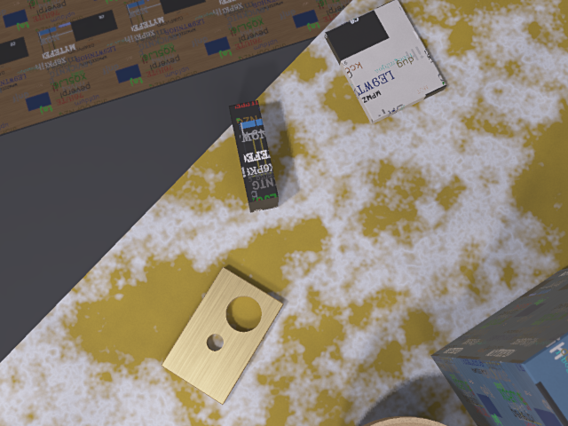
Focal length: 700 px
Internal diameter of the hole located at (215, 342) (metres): 0.010 meters
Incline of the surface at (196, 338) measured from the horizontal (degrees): 0 degrees
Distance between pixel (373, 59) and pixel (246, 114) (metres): 0.097 meters
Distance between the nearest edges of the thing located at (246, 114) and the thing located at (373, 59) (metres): 0.064 meters
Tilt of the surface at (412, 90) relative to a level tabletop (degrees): 0 degrees
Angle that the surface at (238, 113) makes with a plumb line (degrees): 90 degrees
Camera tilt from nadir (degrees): 10 degrees
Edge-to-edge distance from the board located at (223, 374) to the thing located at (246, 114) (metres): 0.039 meters
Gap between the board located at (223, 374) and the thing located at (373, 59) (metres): 0.130 meters
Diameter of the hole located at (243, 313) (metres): 0.022 meters
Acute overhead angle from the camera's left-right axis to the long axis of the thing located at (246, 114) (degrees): 78 degrees
